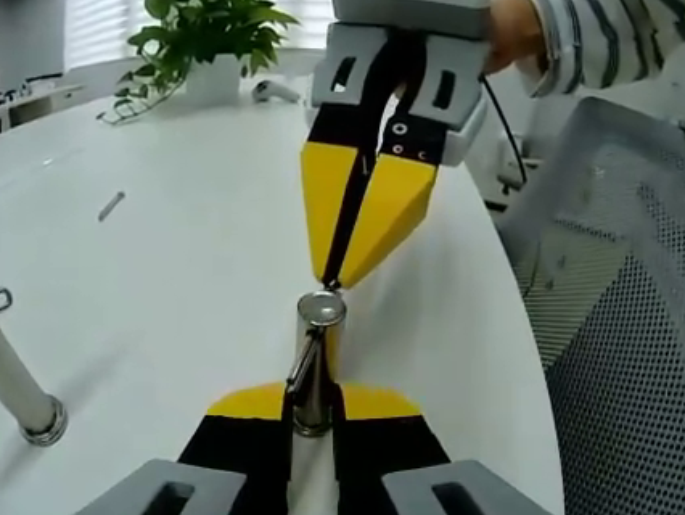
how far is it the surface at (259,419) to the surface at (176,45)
Around 78.9 cm, point to point.
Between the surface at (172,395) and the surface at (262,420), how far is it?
Roughly 6.7 cm in a straight line.
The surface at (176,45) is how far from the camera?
Close to 58.2 cm.
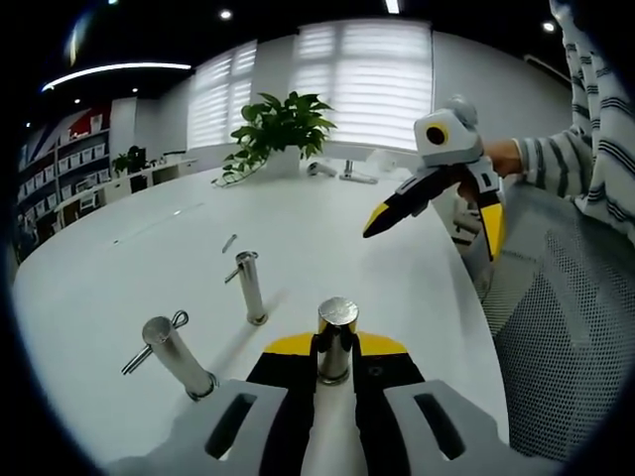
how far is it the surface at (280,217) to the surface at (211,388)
Around 32.5 cm, point to point.
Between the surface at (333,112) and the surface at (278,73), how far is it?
Roughly 102.7 cm in a straight line.
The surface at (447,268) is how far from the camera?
Close to 26.3 cm.
